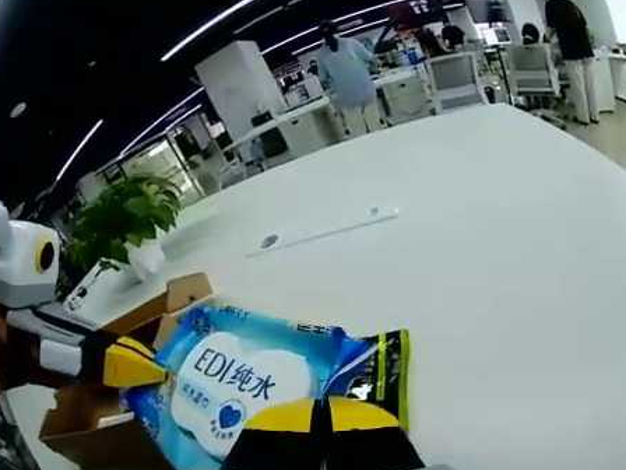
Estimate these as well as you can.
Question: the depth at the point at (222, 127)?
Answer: About 5679 millimetres.

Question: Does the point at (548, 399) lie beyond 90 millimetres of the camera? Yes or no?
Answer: Yes.

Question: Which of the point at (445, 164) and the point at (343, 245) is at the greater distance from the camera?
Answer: Probably the point at (445, 164).

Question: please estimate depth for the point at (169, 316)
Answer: Somewhere near 321 millimetres.

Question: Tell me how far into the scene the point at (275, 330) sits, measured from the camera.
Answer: Somewhere near 165 millimetres.

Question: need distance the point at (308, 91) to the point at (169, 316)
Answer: approx 5271 millimetres

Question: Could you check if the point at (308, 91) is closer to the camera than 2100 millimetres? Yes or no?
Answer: No.

